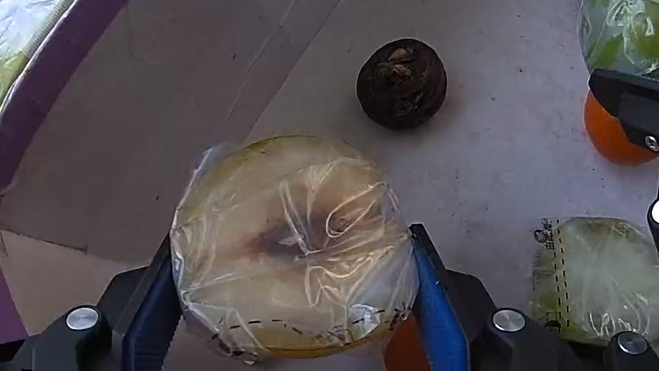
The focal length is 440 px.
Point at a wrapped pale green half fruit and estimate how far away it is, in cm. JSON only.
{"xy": [604, 281], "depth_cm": 10.9}
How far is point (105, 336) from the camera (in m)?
0.07
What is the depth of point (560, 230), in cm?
13.2
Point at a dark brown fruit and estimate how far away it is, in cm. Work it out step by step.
Location: (402, 82)
Endpoints: (369, 118), (436, 52)
Size in pixels = sqrt((436 - 369)^2 + (118 - 52)^2) = 94 px
Real size: about 4.1 cm
Distance = focal length * real size / size in pixels = 440 * 4.1 / 94 = 19.2 cm
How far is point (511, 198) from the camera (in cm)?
16.6
